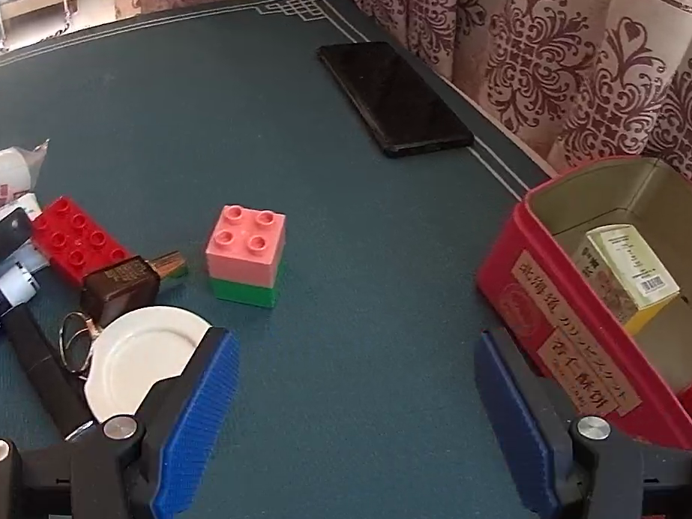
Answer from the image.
(1) Does the pink-on-green brick at (246, 253) fit in 0.02 m of space side to side? (Y/N)
Solution: N
(2) Straight-line distance, the pink-on-green brick at (246, 253) to the green table at (360, 182)? In meters, please. A rough figure will do.
Solution: approximately 0.12 m
(3) Which is closer: the black phone at (394, 100), the green table at (360, 182)?
Solution: the green table
